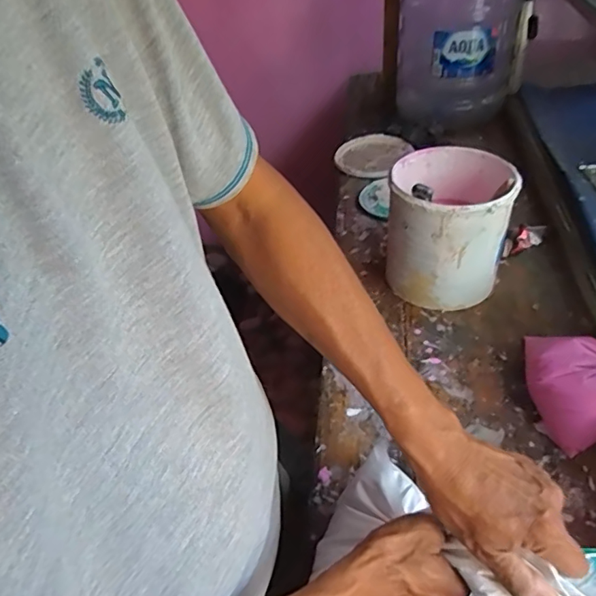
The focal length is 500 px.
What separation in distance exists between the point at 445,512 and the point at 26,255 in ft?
0.964

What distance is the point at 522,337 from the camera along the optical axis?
2.397 feet

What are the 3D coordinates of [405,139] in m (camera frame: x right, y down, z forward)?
(0.258, -0.380, 1.209)

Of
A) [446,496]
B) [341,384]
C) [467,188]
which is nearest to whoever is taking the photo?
[446,496]

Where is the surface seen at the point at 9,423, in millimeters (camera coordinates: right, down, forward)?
(-107, 47, 187)

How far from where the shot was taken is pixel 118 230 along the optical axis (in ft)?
0.769

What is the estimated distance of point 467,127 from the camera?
1.237 m

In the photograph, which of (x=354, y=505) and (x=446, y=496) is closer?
(x=446, y=496)

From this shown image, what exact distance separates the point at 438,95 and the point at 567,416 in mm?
886

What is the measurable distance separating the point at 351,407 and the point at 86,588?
44.6 centimetres

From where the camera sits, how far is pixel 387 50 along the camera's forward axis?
1326 millimetres

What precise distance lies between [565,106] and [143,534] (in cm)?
137.3

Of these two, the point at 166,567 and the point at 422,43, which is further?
the point at 422,43

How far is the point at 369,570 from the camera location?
13.45 inches

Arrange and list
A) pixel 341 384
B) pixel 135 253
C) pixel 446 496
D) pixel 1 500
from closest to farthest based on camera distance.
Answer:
pixel 1 500, pixel 135 253, pixel 446 496, pixel 341 384

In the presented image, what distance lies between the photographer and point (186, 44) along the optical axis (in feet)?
0.903

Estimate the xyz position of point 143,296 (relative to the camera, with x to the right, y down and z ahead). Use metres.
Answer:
(-0.077, -0.001, 0.251)

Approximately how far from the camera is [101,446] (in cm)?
24.7

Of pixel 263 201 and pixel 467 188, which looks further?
pixel 467 188

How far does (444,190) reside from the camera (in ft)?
2.638

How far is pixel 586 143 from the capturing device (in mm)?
1137

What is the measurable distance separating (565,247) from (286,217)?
68.7 centimetres

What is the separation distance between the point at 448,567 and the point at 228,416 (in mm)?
202
